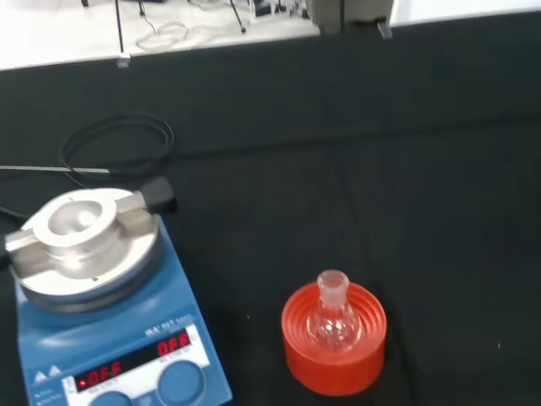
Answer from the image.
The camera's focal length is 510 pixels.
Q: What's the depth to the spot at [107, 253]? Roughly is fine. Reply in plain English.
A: Maybe 48 cm.
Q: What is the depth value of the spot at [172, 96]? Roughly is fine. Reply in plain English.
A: Estimated at 86 cm.
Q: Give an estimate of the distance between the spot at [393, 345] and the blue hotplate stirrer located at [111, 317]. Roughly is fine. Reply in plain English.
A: 27 cm or so.
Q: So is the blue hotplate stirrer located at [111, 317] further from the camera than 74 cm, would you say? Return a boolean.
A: false
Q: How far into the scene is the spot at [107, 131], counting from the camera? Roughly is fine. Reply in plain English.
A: About 79 cm from the camera.
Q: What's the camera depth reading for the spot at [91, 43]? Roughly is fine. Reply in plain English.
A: I'd say 253 cm.
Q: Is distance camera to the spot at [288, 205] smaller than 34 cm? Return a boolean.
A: false
